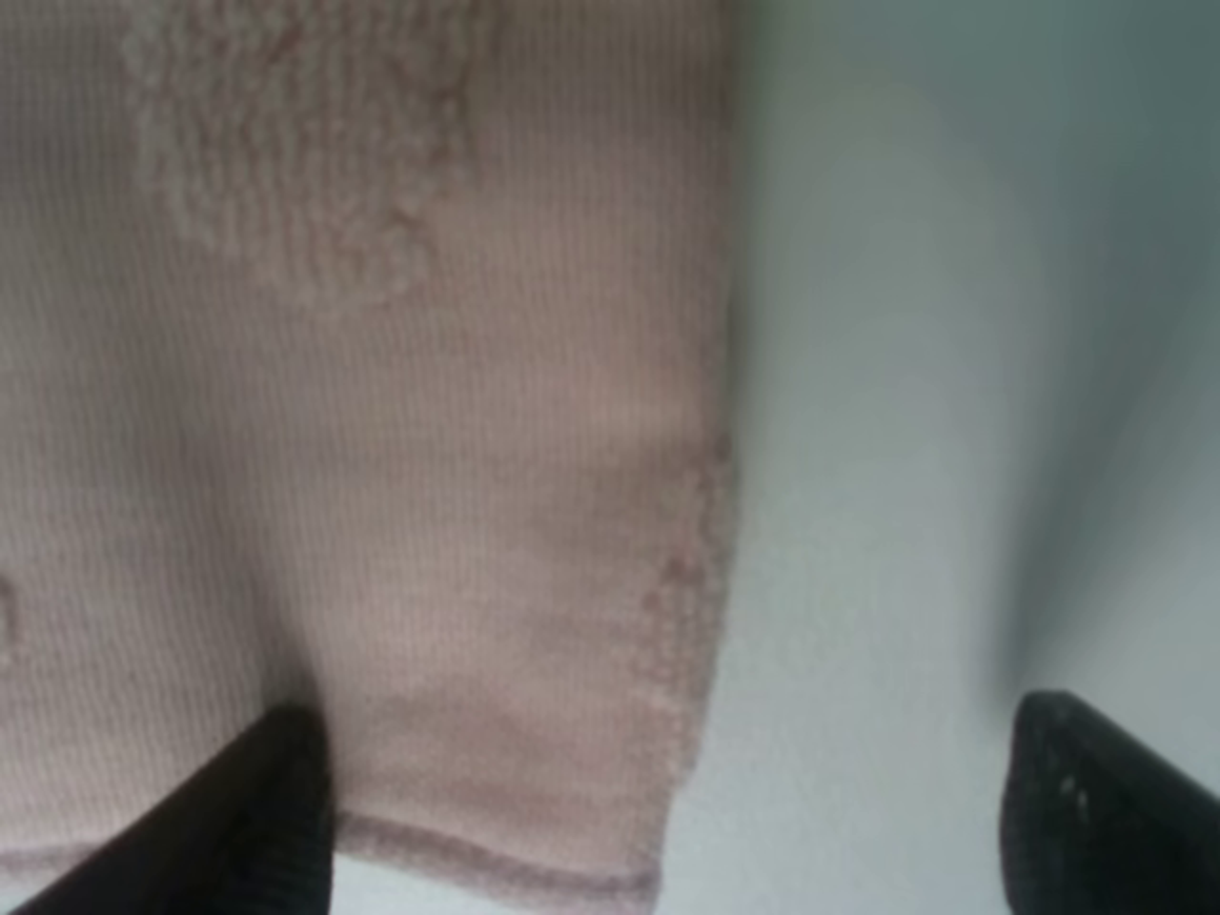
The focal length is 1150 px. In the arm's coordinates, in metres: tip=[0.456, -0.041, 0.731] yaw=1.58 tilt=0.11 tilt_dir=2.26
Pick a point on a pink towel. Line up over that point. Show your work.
Pink towel: at (366, 271)
Where the gripper would land: (652, 744)
Gap right in the picture ~ -0.026 m
Gap up in the picture ~ 0.051 m
Picture right, in the arm's axes = (cos(yaw), sin(yaw)) = (cos(1.58), sin(1.58)) = (-0.009, 1.000)
Picture up, in the arm's axes = (-sin(yaw), cos(yaw)) = (-1.000, -0.009)
Move = gap right * picture right + gap up * picture up = -0.026 * (-0.009, 1.000) + 0.051 * (-1.000, -0.009) = (-0.051, -0.026) m
New position = tip + move = (0.456, -0.041) + (-0.051, -0.026) = (0.405, -0.067) m
Length of the move = sqrt((-0.051)**2 + (-0.026)**2) = 0.057 m
Already lined up (within 0.02 m)? 0.057 >= 0.02, so no
